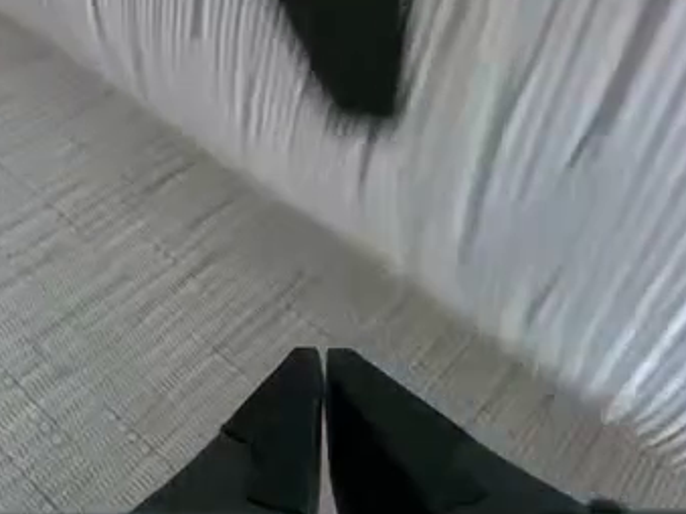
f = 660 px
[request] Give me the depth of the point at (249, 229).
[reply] Roughly 207 millimetres.
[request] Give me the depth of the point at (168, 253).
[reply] Roughly 196 millimetres.
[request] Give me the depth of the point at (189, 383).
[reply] Roughly 170 millimetres.
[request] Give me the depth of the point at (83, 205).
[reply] Roughly 201 millimetres.
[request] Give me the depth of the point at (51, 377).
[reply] Roughly 163 millimetres.
